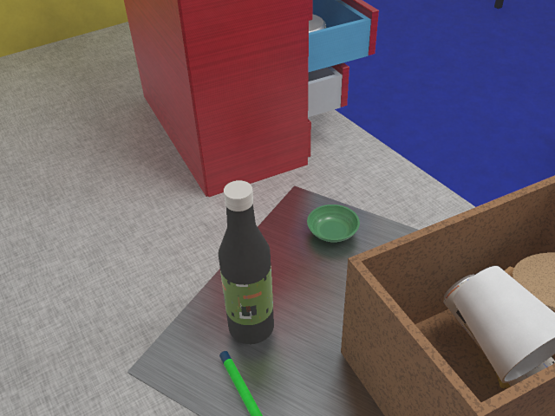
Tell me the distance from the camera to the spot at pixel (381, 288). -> Approx. 565 mm
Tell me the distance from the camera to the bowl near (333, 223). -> Approx. 879 mm
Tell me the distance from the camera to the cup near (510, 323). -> Approx. 545 mm
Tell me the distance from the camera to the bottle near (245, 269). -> Approx. 629 mm
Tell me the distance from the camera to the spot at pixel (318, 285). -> Approx. 791 mm
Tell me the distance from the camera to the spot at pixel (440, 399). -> Approx. 513 mm
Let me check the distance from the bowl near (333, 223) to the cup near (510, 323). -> Approx. 371 mm
